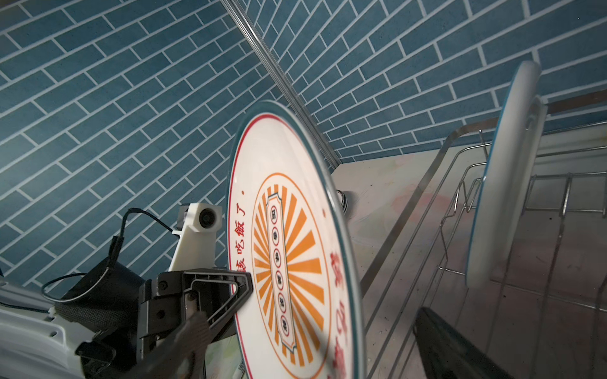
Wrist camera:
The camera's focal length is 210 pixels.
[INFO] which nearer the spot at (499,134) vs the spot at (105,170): the spot at (499,134)
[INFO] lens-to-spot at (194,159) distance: 683 mm
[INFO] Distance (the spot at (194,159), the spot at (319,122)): 468 mm
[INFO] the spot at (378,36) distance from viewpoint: 481 mm
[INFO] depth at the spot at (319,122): 841 mm
